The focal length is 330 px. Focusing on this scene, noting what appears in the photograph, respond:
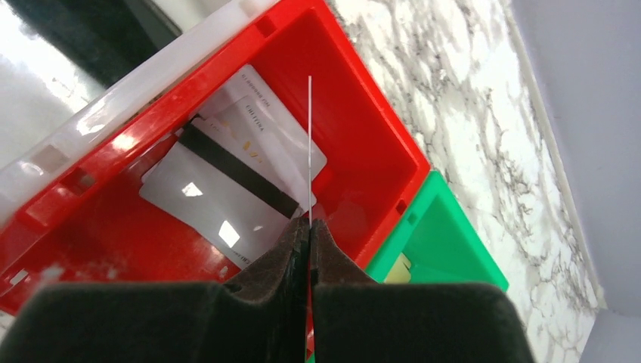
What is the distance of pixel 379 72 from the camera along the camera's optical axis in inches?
10.79

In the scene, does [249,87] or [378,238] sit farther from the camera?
[249,87]

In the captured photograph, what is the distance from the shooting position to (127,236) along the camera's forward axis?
17.5 cm

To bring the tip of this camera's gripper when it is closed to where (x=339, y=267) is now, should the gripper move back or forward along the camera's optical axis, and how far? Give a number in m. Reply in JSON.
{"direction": "back", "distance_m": 0.061}

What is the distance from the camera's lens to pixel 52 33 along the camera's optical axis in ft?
0.51

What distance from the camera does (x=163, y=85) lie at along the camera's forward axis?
0.11m

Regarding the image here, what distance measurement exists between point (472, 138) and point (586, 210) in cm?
30.2

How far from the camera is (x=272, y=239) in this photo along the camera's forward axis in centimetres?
21.6

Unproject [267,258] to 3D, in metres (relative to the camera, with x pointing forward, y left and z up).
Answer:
(0.096, 0.016, -0.022)

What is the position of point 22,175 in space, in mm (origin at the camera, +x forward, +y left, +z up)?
(94, 87, 2)

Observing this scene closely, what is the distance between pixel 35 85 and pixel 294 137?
13.7 centimetres

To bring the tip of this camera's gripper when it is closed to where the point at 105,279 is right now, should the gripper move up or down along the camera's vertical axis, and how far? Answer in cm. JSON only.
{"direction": "down", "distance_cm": 3.1}

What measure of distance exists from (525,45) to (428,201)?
0.35 metres

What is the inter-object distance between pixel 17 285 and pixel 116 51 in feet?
0.39

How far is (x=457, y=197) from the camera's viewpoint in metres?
0.33

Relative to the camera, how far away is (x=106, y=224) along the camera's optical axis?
16.9 centimetres

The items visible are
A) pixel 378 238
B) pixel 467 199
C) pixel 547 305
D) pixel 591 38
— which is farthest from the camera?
pixel 547 305

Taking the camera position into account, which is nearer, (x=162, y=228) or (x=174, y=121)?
(x=174, y=121)

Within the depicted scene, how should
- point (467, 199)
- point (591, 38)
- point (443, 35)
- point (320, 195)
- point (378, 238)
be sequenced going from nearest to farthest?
1. point (378, 238)
2. point (320, 195)
3. point (443, 35)
4. point (467, 199)
5. point (591, 38)

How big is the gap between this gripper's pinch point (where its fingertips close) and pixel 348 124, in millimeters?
70

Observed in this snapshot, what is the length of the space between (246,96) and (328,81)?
0.06 m

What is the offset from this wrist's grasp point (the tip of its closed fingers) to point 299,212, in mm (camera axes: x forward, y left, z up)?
(76, 10, -1)

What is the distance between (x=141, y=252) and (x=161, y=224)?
1.8 cm

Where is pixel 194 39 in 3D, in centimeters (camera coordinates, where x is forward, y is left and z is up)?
(12.0, 4.7, 5.3)

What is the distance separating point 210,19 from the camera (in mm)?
124

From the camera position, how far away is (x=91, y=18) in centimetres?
16.4
